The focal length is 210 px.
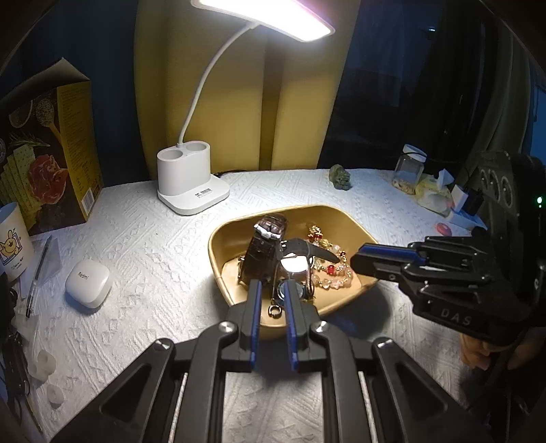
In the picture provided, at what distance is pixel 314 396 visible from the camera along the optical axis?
0.439 ft

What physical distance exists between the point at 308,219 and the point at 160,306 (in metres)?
0.191

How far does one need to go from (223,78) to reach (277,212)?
0.799ft

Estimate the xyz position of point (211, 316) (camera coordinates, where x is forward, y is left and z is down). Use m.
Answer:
(0.181, 0.055, 0.078)

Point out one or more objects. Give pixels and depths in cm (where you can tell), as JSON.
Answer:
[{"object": "white earbud case", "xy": [89, 283]}, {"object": "small figurine", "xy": [341, 176], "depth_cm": 38.0}, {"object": "food box", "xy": [51, 153]}, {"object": "white desk lamp", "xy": [190, 180], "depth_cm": 30.0}, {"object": "tan tray", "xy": [341, 218], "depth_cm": 24.2}, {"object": "brown-strap watch", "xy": [264, 243], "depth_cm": 17.3}]

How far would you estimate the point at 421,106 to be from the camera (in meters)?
0.471

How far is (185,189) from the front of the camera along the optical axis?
299 mm

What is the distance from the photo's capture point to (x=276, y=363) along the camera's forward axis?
0.510 feet

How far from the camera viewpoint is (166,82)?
0.753 feet

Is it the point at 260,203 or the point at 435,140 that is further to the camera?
the point at 435,140

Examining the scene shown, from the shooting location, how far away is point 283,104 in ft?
1.085

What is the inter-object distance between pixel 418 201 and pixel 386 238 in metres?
0.222

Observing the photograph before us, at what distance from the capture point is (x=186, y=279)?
0.204m

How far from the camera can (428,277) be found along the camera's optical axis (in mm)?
103

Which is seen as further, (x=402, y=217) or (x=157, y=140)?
(x=402, y=217)

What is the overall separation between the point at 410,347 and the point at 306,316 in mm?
184

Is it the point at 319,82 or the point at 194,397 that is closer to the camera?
the point at 194,397

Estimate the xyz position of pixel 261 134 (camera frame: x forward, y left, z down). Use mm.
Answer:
(383, 17, -195)
